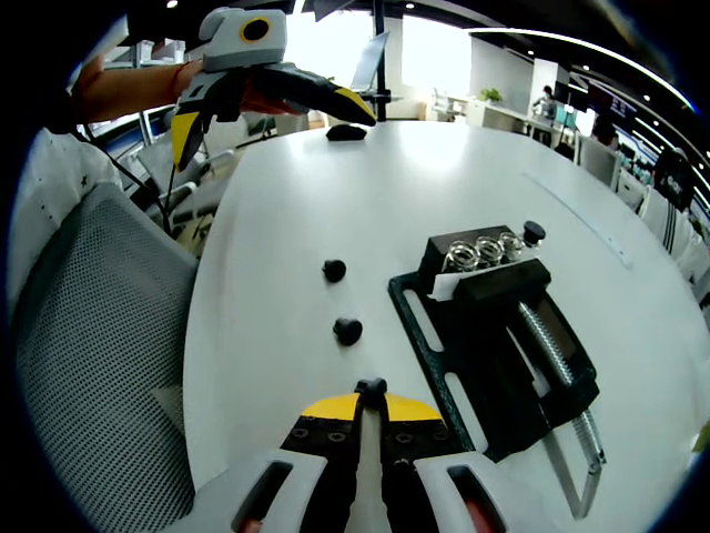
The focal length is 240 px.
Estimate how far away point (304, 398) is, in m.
0.13
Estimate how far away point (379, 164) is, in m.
0.35
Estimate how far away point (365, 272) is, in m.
0.20
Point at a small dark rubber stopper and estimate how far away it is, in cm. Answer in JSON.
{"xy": [348, 330], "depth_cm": 14.8}
